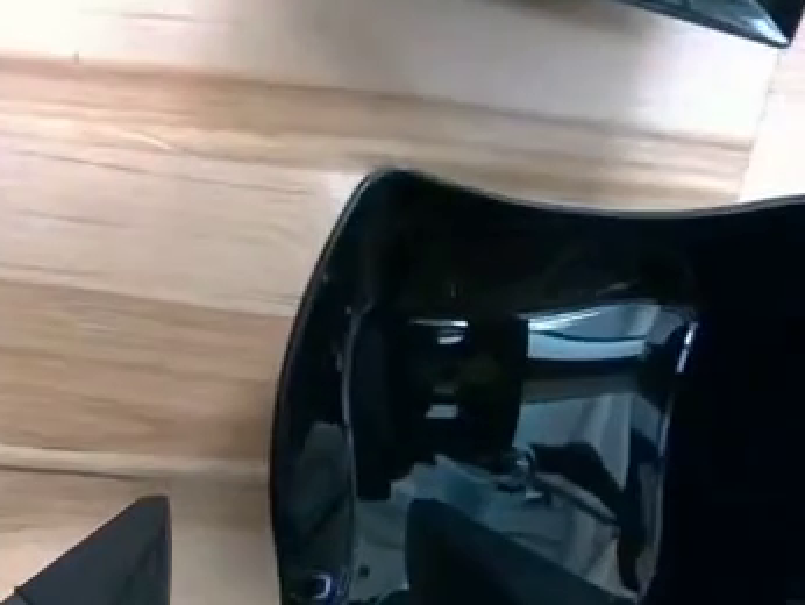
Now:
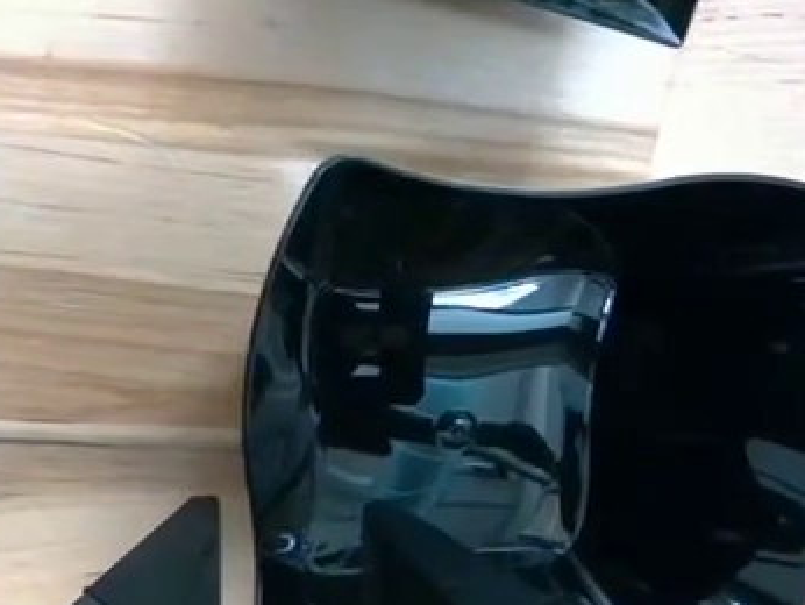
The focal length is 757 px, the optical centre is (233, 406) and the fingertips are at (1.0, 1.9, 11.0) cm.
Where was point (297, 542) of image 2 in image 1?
[333, 587]
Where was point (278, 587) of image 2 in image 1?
out of view
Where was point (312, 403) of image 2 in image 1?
[351, 435]
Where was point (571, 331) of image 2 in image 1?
[640, 362]
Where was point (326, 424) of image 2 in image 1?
[364, 457]
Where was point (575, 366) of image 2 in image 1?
[648, 398]
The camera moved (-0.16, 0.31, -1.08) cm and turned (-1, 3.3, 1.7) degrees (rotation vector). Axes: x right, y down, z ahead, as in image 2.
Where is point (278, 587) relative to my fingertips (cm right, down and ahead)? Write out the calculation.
Match in image 1: out of view, so can't triangulate
Estimated depth ≈ 11.0 cm
Right of the camera = (x - centre x) * depth / focal length = (278 - 233) * 11.0 / 757 = 0.7 cm
Down from the camera = (y - centre y) * depth / focal length = (587 - 406) * 11.0 / 757 = 2.6 cm
From the fingertips = (right, down, depth) - fingertips = (0.7, 2.6, 11.0) - (1.0, 1.9, 11.0) = (-0.3, 0.7, 0.0) cm
Between the fingers? yes
